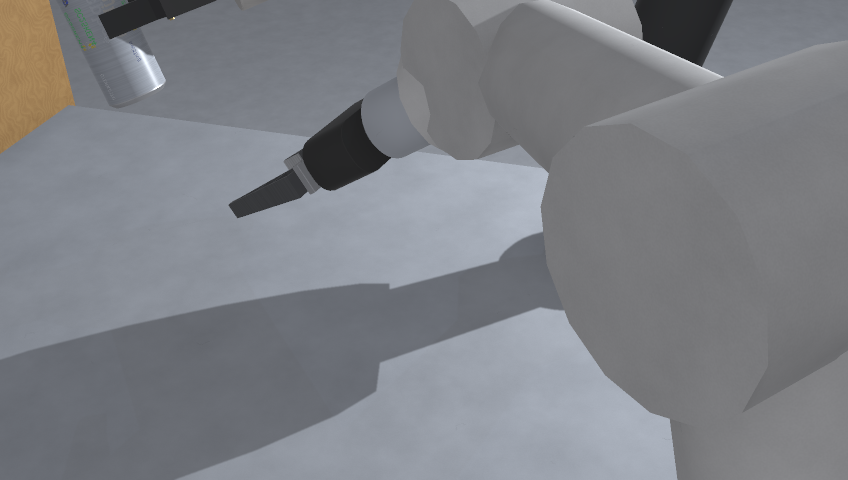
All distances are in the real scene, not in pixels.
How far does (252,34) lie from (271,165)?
2651 millimetres

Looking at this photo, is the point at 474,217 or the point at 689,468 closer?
the point at 689,468

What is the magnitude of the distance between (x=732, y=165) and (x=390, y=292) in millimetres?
629

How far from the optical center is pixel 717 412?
0.306m

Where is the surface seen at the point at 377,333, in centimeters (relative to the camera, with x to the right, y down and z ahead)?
(-4.0, 8.0, 84.7)

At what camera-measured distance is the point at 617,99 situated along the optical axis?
389 mm

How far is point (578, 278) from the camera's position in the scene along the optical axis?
347 millimetres

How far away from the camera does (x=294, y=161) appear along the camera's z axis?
0.805 metres

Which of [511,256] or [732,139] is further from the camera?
[511,256]

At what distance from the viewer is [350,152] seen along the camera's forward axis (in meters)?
0.662

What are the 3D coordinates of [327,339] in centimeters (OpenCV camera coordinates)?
(-8.3, 8.5, 84.2)

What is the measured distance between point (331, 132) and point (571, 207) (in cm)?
35.7

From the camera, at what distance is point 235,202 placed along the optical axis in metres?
0.748

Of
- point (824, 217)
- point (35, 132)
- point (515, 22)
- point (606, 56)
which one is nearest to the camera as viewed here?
point (824, 217)

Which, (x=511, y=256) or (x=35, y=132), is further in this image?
(x=35, y=132)

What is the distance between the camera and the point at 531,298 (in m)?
0.881

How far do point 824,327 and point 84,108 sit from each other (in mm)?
1107

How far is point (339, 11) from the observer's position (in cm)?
378.9

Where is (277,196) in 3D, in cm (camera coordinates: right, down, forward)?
(-10.5, -3.1, 70.3)

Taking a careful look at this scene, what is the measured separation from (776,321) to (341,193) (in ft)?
2.600

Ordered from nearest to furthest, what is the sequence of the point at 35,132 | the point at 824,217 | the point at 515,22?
the point at 824,217, the point at 515,22, the point at 35,132

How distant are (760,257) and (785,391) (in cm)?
6.8

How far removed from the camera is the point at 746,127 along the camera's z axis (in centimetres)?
29.2
